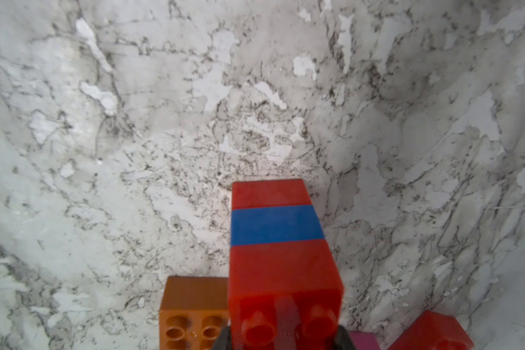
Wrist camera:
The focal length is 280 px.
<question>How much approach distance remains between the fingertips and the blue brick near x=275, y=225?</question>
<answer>18 millimetres.</answer>
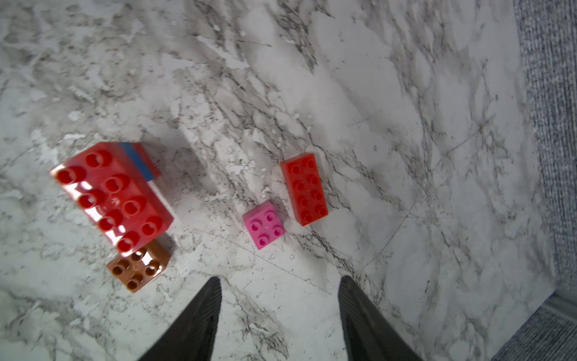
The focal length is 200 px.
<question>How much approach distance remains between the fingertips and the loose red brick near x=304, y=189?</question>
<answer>111 millimetres.</answer>
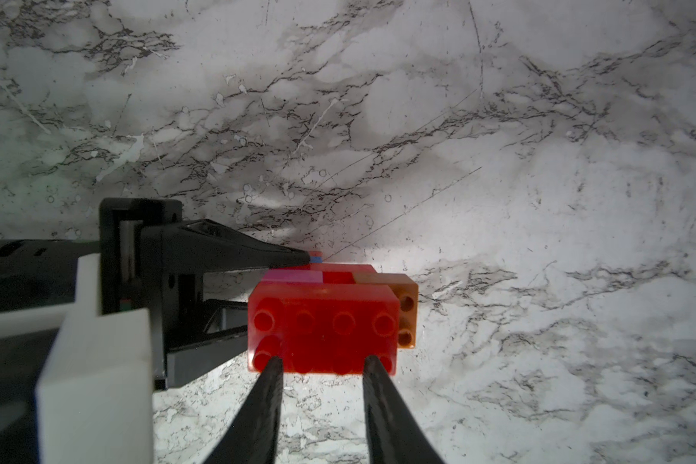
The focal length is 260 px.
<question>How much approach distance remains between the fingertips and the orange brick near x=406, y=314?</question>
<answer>34 millimetres.</answer>
